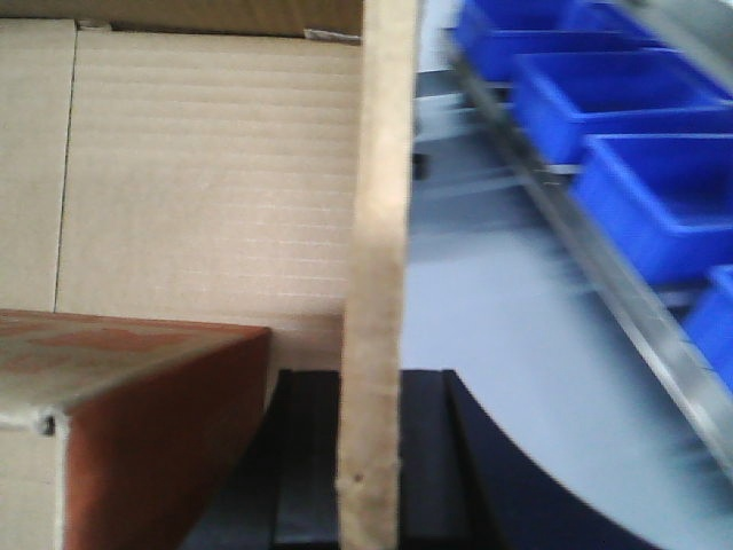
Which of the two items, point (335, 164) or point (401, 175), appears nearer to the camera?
point (401, 175)

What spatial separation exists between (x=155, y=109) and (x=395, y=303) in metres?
0.232

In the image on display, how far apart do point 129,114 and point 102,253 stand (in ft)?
0.218

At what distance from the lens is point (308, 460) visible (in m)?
0.088

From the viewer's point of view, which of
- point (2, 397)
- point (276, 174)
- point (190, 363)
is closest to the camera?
point (2, 397)

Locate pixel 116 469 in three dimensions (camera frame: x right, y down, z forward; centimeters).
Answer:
(-4.8, 4.0, 10.8)

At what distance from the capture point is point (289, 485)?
0.082m

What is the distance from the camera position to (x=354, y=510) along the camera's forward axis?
71mm

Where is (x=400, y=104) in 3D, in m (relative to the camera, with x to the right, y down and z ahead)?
(0.005, -0.022, 0.083)

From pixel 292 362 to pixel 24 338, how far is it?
0.135 meters

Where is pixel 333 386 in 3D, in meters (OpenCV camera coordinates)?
(-0.006, 0.024, 0.105)

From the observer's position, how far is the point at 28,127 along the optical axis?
0.281 metres

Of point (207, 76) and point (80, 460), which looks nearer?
point (80, 460)

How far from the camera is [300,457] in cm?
8.8

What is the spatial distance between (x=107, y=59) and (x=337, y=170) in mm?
125

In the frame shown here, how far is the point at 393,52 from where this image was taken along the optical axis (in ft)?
0.277

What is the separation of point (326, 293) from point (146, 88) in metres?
0.129

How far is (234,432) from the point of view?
212 mm

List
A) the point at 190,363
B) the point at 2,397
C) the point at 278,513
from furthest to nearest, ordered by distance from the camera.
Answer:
the point at 190,363
the point at 2,397
the point at 278,513

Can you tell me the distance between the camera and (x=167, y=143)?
265 millimetres

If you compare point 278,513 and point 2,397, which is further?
point 2,397

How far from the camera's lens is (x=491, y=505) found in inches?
2.76

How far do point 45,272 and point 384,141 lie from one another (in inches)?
10.41
